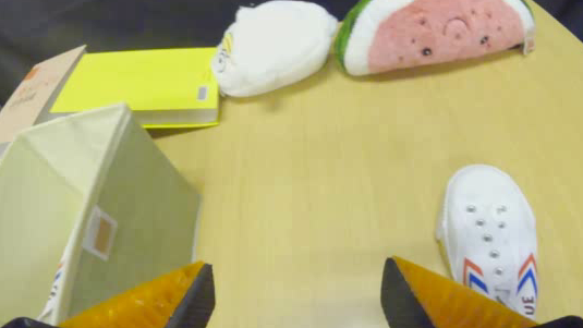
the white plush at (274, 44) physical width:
0.186m
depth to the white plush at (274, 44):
0.460m
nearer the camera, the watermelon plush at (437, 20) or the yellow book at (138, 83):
the watermelon plush
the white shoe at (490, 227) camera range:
0.244m
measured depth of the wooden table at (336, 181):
0.384m
